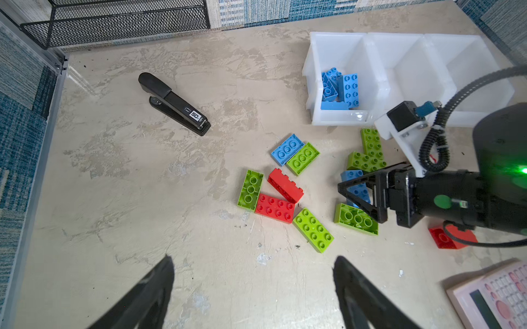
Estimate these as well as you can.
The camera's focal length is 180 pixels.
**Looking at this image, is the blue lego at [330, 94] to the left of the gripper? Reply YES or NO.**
NO

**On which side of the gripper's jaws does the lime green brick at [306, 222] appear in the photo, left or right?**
right

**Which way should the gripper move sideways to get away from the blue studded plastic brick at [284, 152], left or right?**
left

